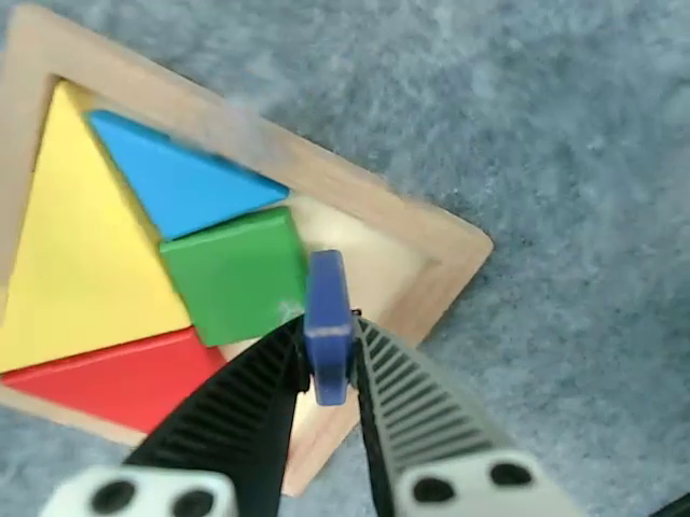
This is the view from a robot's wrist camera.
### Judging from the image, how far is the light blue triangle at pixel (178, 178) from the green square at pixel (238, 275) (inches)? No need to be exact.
1 in.

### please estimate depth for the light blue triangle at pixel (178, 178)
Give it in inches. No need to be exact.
5 in.

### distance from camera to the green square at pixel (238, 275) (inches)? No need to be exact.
5 in.

